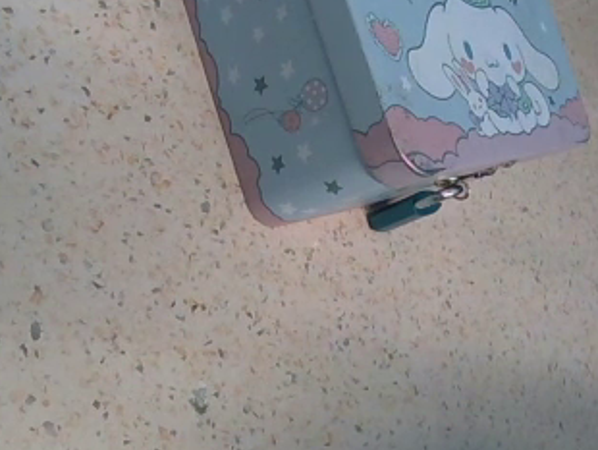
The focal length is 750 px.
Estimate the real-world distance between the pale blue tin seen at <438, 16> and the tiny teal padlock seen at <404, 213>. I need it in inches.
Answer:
3.5in.
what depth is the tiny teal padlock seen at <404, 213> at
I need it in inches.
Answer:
13.4in.
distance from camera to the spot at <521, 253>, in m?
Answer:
0.451m.
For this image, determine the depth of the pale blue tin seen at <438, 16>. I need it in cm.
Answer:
29.3cm.
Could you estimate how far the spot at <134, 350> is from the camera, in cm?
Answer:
24.1cm.
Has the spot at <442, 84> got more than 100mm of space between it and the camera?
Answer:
Yes.
